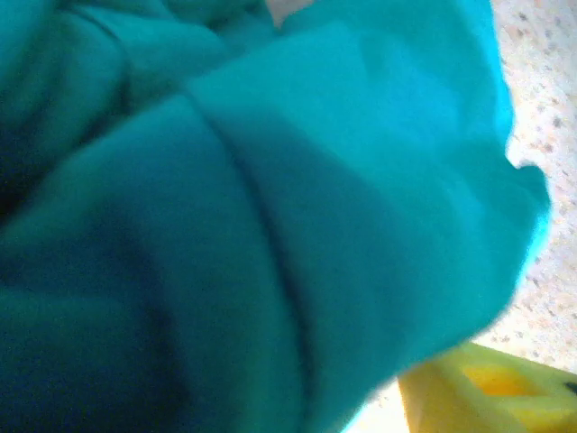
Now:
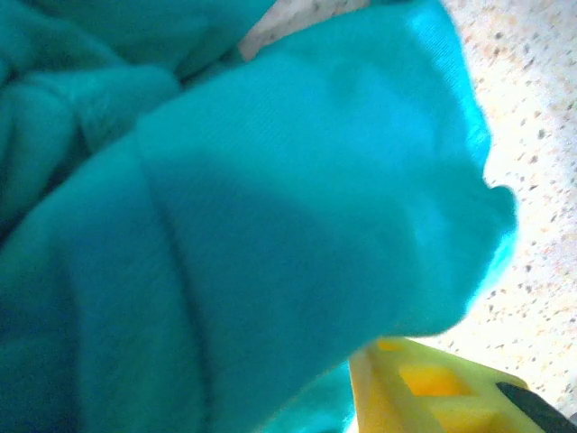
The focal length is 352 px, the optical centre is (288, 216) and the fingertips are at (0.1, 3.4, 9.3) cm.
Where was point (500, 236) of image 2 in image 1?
[537, 217]
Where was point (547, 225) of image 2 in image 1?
[559, 217]
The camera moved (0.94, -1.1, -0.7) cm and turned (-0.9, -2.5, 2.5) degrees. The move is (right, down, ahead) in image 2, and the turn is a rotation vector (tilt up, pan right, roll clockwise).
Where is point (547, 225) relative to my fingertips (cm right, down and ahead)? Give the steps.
Match in image 1: (559, 217)
Lens distortion: small
Without the rotation = (559, 217) rotated by (0.9, 2.5, -2.5) degrees = (584, 199)
Disparity in x = 584 - 547 = 37 px
Pixels from centre = 584 - 288 = 296 px
Depth = (focal length * move right - pixels from centre * move ahead) / disparity = (352 * 0.94 - 296 * (-0.7)) / 37 = (330.88 - (-207.2)) / 37 = 538.08 / 37 = 14.5 cm
Right of the camera = (x - centre x) * depth / focal length = (547 - 288) * 14.5 / 352 = 10.7 cm
Down from the camera = (y - centre y) * depth / focal length = (225 - 216) * 14.5 / 352 = 0.4 cm
Offset = (right, down, depth) - fingertips = (10.7, 0.4, 14.5) - (0.1, 3.4, 9.3) = (10.6, -3.0, 5.2) cm
Between the fingers? no
